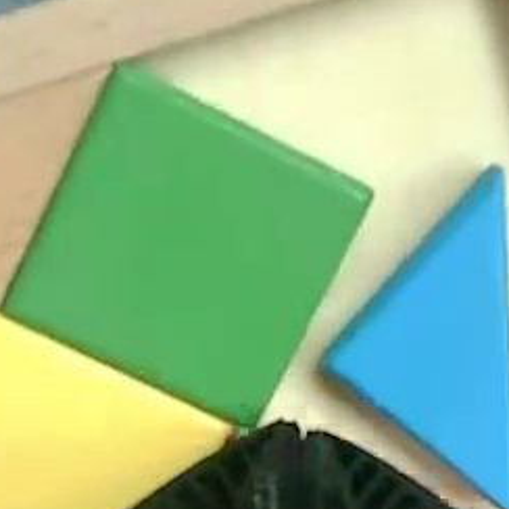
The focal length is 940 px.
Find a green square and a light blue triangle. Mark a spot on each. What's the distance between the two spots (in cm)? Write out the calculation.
Green square: at (188, 243), depth ~ 11.7 cm
Light blue triangle: at (426, 351), depth ~ 12.1 cm
Offset across the image ~ 3.3 cm
Depth offset = 12.1 - 11.7 = 0.4 cm
Total distance = sqrt(offset across the image**2 + depth offset**2) = sqrt(3.3**2 + 0.4**2) = 3.3 cm
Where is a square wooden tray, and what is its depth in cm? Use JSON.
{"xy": [416, 34], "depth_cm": 12.0}
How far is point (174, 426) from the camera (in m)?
0.121
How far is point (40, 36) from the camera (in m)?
0.113
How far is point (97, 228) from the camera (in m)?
0.116
